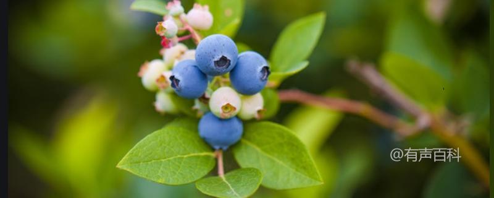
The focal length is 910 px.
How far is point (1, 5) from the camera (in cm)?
38.5
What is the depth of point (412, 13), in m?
0.399
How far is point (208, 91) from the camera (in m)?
0.294
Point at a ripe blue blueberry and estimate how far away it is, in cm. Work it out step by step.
Location: (220, 130)
Edges: (199, 127), (241, 134)
Size in the image = sqrt((241 - 199)**2 + (134 - 127)**2) = 43 px
Physical size ~ 1.4 cm
Distance from the camera = focal length * physical size / size in the image = 910 * 1.4 / 43 = 29.6 cm
